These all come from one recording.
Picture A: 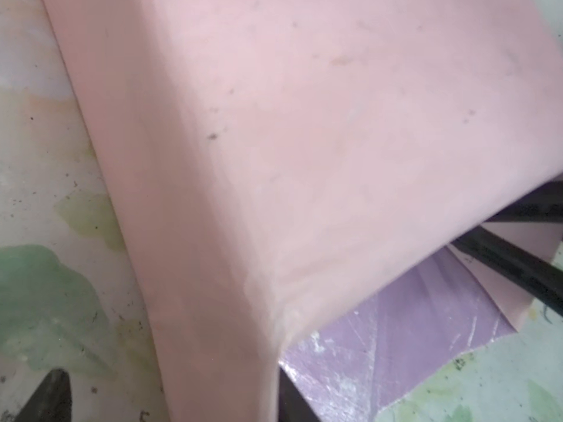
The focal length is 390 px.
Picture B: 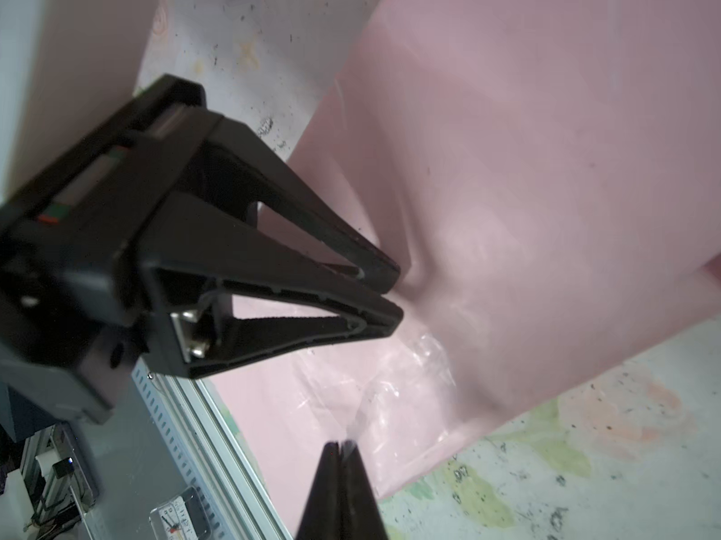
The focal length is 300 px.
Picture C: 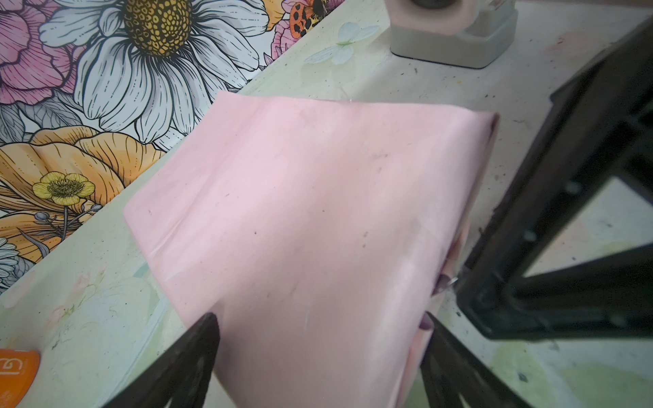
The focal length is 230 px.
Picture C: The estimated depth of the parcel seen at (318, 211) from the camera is 4.2 in.
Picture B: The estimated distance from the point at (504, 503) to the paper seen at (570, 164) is 7.3 in.
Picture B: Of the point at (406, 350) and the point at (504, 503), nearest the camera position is the point at (406, 350).
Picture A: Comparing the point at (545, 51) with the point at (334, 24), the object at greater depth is the point at (545, 51).
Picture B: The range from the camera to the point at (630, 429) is 6.1 in.
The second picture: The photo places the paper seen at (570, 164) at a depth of 3.7 in.
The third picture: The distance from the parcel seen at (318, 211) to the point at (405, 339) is 2.2 in.
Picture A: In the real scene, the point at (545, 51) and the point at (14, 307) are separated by 6.7 in, point to point.
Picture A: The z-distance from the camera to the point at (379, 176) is 3.4 in.
